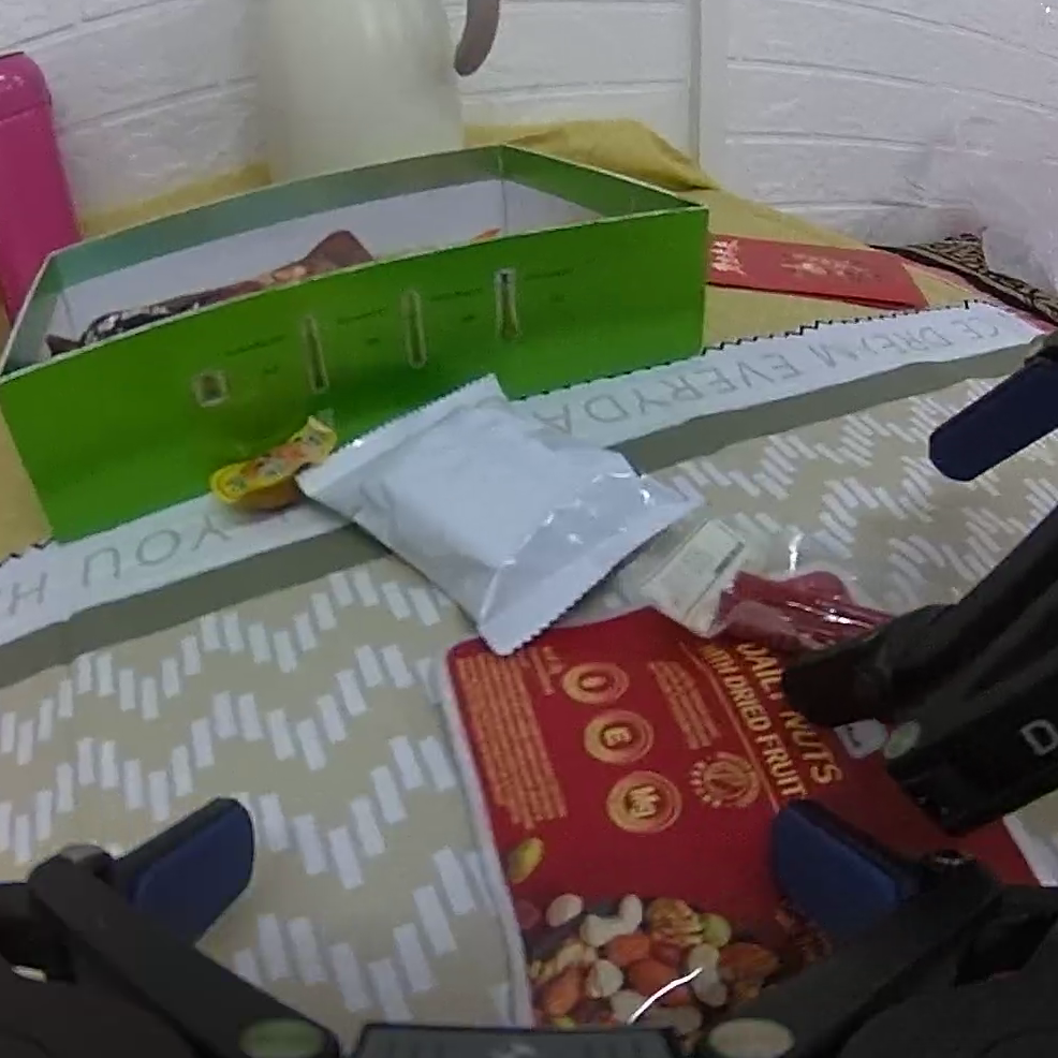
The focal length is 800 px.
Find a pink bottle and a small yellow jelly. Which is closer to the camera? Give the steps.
Pink bottle: at (13, 189), depth ≈ 35.0 cm
Small yellow jelly: at (272, 468), depth ≈ 24.9 cm
Comparison: 24.9 < 35.0
Closer to the camera: small yellow jelly
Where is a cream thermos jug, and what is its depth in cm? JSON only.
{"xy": [367, 41], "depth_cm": 36.7}
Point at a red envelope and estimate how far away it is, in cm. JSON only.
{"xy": [818, 270], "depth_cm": 41.1}
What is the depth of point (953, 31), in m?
0.61
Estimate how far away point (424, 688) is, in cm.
19.9
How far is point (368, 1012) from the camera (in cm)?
13.8
